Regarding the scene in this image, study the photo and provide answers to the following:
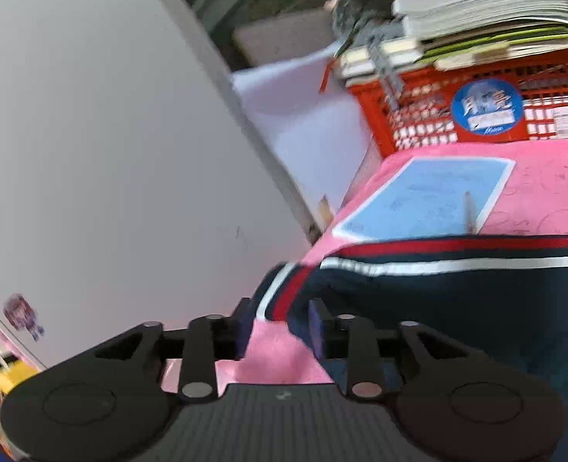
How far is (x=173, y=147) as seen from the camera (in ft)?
0.793

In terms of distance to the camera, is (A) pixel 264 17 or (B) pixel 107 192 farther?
(A) pixel 264 17

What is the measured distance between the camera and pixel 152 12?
212mm

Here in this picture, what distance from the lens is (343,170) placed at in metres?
0.381

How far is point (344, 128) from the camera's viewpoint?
1.268ft

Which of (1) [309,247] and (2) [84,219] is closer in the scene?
(2) [84,219]

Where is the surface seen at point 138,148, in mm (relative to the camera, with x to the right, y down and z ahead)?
(-125, -71, 221)

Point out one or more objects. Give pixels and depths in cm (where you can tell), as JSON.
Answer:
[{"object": "red crate", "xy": [478, 108], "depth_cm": 28.8}, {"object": "pink cloth", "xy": [548, 186]}]

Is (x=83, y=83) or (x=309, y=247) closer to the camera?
(x=83, y=83)

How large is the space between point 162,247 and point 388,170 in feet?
1.035

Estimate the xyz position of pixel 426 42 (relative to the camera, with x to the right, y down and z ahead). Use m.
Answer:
(0.169, -0.224, 0.260)

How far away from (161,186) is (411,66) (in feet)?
1.011

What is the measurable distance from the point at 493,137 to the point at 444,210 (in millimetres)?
160

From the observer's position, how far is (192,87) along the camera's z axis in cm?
24.9

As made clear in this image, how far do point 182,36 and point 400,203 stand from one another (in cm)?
29.8

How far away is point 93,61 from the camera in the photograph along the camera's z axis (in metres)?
0.187

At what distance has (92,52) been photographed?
18.5cm

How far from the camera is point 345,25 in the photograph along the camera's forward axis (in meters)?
0.376
